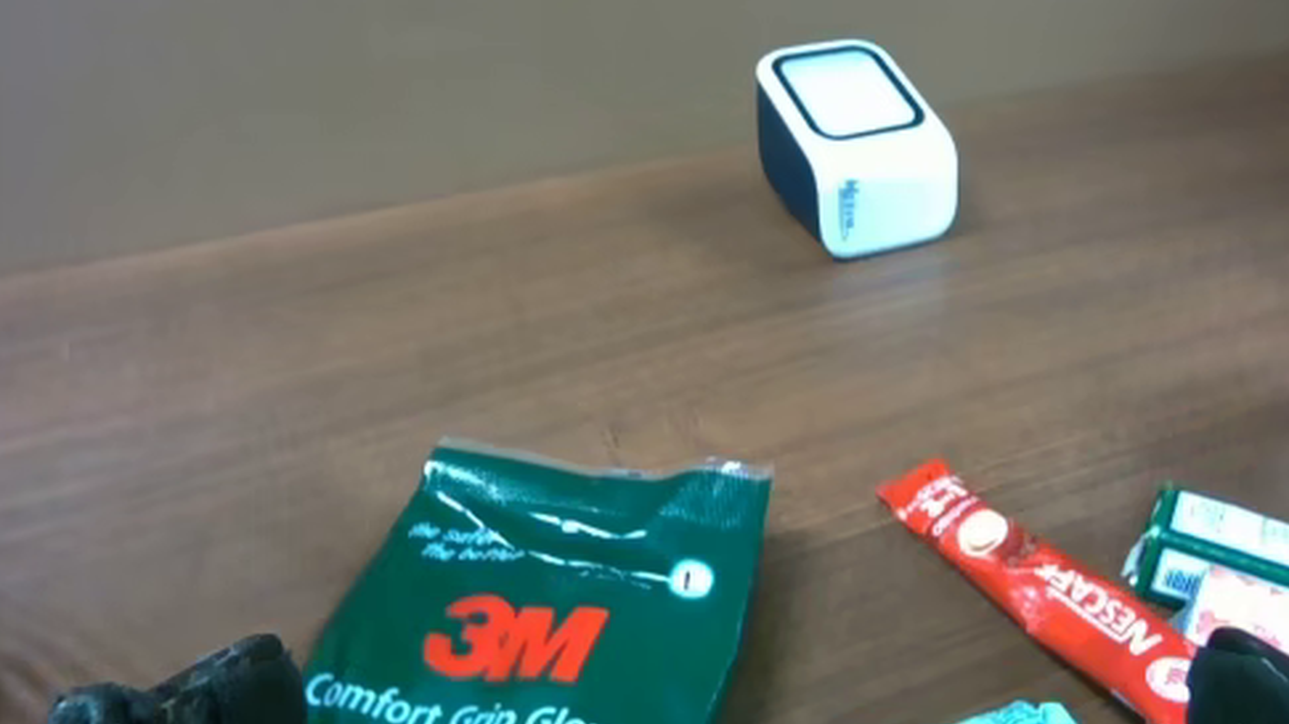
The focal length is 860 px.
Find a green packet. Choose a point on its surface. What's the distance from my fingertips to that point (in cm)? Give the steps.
Where the fingertips would meet: pixel (742, 680), depth: about 9.5 cm
Green packet: pixel (521, 664), depth: about 26.1 cm
Forward = object depth - fingertip depth = 26.1 - 9.5 = 16.6 cm
Right of the fingertips: about -6.9 cm
Down from the fingertips: about 5.4 cm
Straight-line distance = sqrt(forward^2 + right^2 + down^2) = sqrt(16.6^2 + (-6.9)^2 + 5.4^2) = 18.8 cm
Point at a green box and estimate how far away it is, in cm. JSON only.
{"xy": [1205, 534], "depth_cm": 28.3}
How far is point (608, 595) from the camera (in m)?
0.282
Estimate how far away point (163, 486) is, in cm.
36.1
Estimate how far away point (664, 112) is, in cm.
60.7
